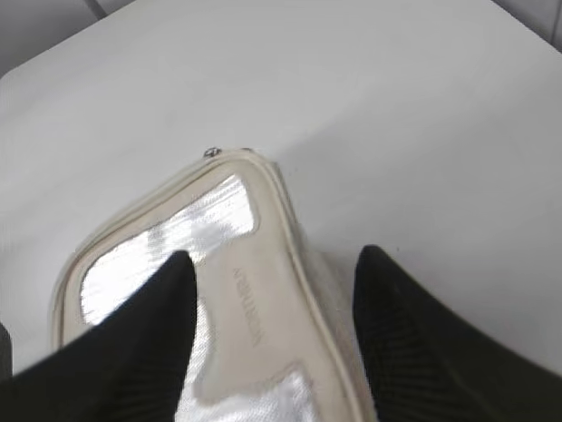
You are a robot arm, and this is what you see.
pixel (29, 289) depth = 41.9 cm
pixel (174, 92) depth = 48.5 cm
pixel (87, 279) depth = 24.2 cm
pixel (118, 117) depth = 50.0 cm
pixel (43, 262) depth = 43.0 cm
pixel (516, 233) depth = 28.1 cm
